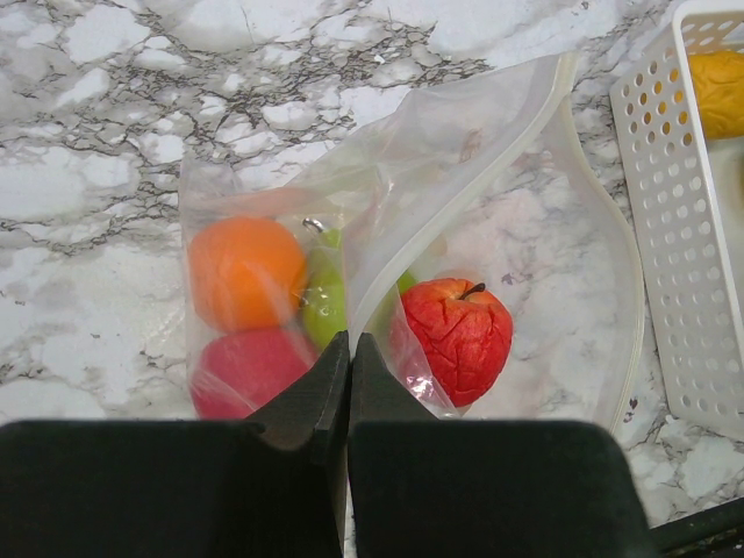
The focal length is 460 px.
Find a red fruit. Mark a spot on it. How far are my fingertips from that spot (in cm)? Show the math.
Where the fingertips would meet: at (355, 342), depth ≈ 14.9 cm
Red fruit: at (245, 372), depth ≈ 25.2 cm
Ahead = object depth − fingertip depth = 25.2 − 14.9 = 10.3 cm
Right of the fingertips ≈ -6.5 cm
Down from the fingertips ≈ 3.0 cm
Straight-line distance = √(ahead² + right² + down²) = √(10.3² + (-6.5)² + 3.0²) = 12.5 cm
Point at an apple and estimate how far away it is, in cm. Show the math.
Position in the image: (459, 337)
Edge pixels: (438, 279), (492, 385)
Apparent size = √((492 − 438)² + (385 − 279)²) = 119 px
Actual size ≈ 6.0 cm
Distance = focal length × actual size ÷ apparent size = 460 × 6.0 ÷ 119 = 23.2 cm
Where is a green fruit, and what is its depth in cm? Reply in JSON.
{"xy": [327, 302], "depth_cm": 26.5}
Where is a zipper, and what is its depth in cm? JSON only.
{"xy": [638, 280], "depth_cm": 35.9}
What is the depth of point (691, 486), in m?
0.35
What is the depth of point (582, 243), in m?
0.36
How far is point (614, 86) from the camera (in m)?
0.36
